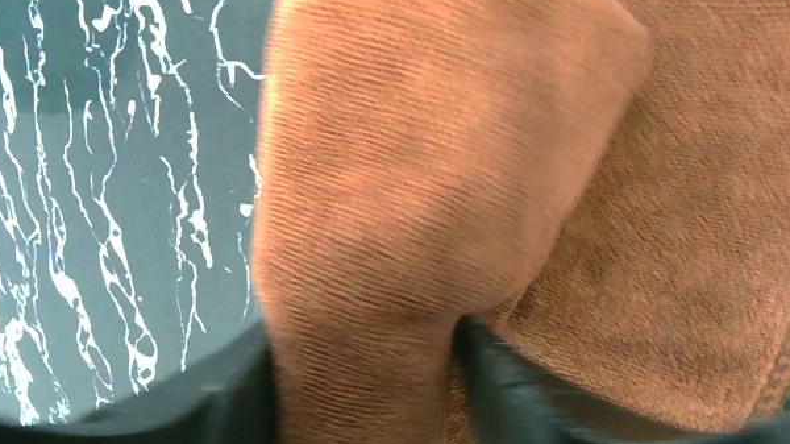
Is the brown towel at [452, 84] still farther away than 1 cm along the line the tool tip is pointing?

yes

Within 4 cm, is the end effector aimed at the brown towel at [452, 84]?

no

